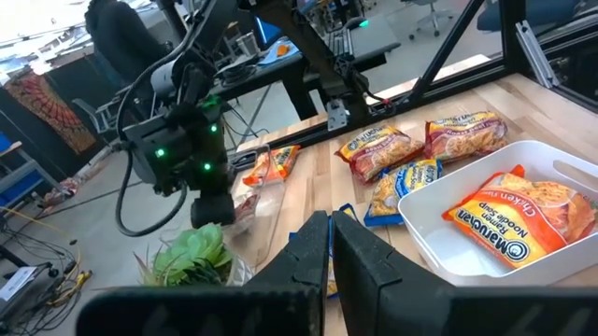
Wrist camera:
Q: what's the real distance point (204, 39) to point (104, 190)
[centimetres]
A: About 459.4cm.
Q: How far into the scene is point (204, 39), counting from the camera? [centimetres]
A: Around 40.6cm.
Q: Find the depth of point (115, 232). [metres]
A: It's roughly 2.984m from the lens.
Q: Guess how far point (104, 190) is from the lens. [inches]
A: 163.9in, roughly.
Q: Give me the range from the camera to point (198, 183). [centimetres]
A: Roughly 45.1cm.
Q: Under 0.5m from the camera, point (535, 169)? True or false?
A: True
